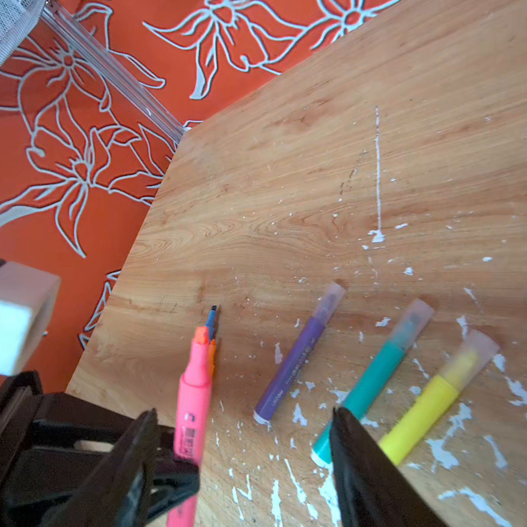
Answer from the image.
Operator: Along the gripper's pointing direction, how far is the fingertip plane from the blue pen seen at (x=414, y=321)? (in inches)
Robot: 4.2 in
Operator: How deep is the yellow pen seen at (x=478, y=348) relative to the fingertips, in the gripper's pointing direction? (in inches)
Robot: 2.9 in
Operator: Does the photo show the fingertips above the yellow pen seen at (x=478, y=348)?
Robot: no
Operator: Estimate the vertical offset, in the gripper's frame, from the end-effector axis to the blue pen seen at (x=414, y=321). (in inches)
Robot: 1.9 in down
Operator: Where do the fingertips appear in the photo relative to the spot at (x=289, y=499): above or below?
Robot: above
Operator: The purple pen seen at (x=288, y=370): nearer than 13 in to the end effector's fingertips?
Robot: yes
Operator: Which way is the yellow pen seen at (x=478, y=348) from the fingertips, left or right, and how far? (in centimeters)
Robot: 14.5 cm right
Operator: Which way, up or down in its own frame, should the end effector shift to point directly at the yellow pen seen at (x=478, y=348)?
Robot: down
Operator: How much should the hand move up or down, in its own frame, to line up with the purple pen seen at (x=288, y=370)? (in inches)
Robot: 4.5 in down
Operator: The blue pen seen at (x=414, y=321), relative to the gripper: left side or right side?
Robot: right
